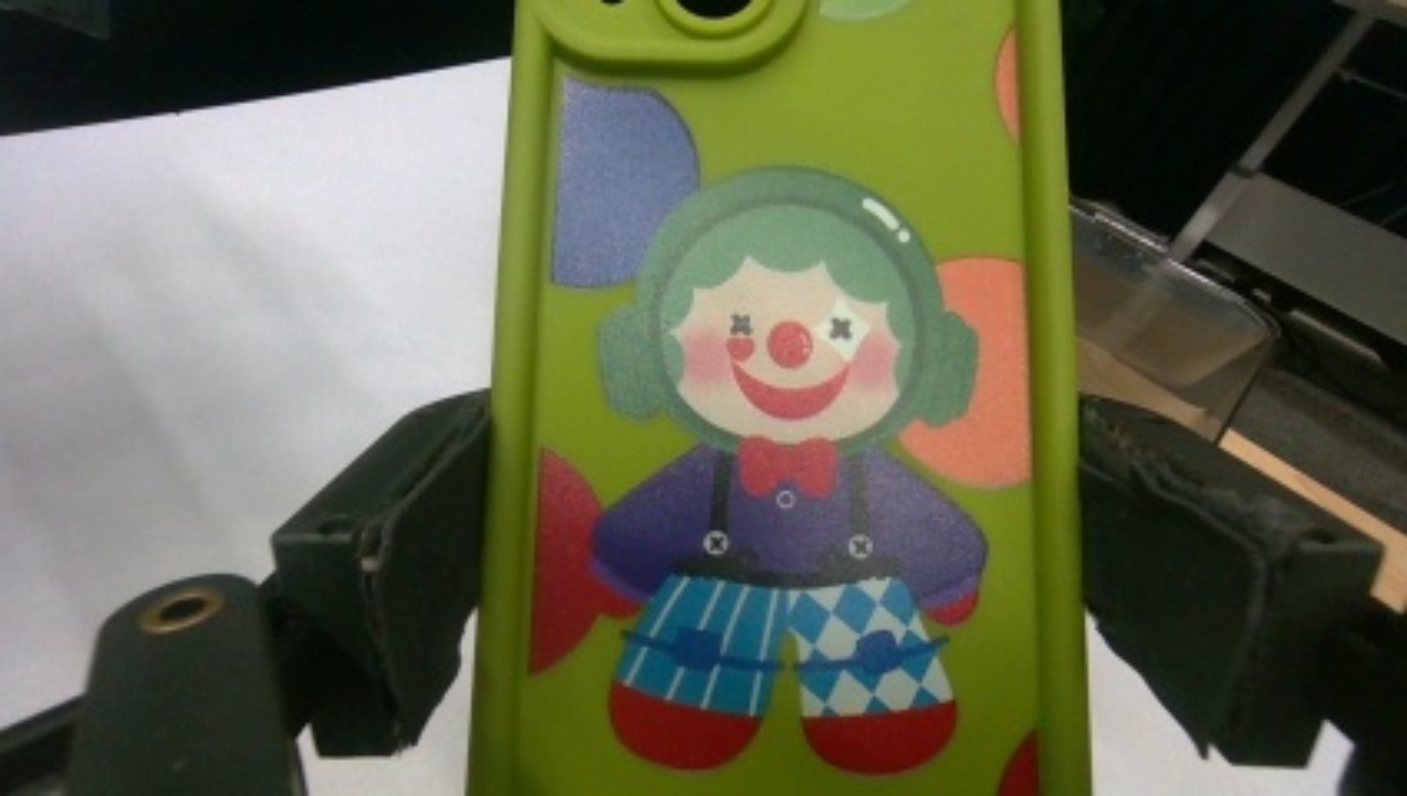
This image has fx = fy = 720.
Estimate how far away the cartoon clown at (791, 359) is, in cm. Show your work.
Real span ≈ 5.9 cm
Opposite edges: (785, 683), (795, 169)
Span in pixels = √((795 - 785)² + (683 - 169)²) = 514 px
Depth = focal length · real span / span in pixels = 720 · 5.9 / 514 = 8.3 cm
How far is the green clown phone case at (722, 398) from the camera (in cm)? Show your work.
Real span ≈ 6.6 cm
Opposite edges: (492, 398), (1073, 398)
Span in pixels = 1073 - 492 = 581 px
Depth = focal length · real span / span in pixels = 720 · 6.6 / 581 = 8.2 cm
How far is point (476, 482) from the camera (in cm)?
8.0
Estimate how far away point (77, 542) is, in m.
0.22
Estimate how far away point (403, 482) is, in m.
0.07
